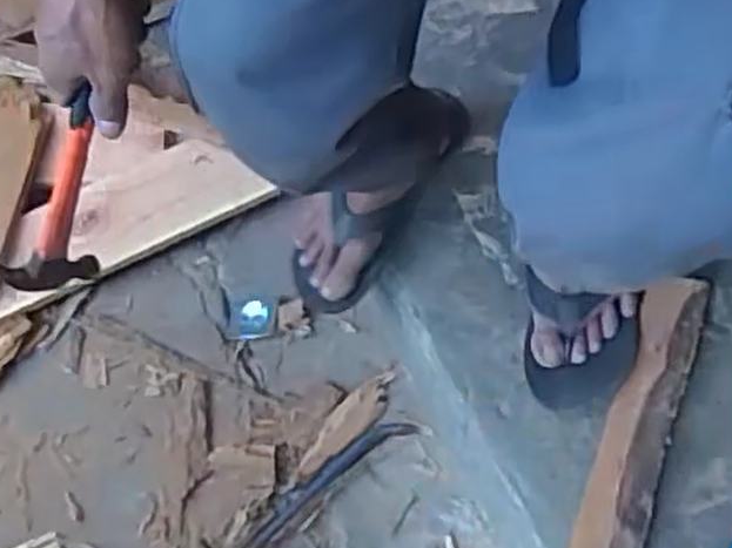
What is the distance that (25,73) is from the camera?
46.75 inches

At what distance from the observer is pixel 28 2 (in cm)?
116.9

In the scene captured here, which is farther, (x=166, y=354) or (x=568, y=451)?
(x=166, y=354)

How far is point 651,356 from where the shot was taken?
2.956 ft

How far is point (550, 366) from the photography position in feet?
2.998

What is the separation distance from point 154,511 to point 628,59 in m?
0.720

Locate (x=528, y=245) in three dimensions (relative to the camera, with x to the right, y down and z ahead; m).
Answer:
(0.109, -0.020, 0.610)

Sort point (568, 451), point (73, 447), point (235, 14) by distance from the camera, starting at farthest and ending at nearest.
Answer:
point (73, 447) → point (568, 451) → point (235, 14)

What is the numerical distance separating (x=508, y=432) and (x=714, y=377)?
218 mm

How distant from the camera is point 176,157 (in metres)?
1.123

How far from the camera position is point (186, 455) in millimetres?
1028

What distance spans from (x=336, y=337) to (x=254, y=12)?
59.4 cm

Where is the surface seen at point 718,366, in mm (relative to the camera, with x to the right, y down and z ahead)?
(353, 92, 926)

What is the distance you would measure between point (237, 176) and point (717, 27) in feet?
2.394

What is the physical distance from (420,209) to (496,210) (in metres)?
0.092

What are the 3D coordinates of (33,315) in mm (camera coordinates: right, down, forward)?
(-411, 50, 1099)

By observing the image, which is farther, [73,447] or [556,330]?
[73,447]

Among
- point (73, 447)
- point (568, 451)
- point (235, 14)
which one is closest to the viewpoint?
point (235, 14)

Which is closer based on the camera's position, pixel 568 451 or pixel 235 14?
pixel 235 14

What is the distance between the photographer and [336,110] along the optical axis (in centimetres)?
56.6

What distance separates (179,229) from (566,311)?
19.12 inches

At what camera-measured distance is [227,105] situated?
0.551m

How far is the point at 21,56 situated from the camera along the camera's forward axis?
1177 millimetres
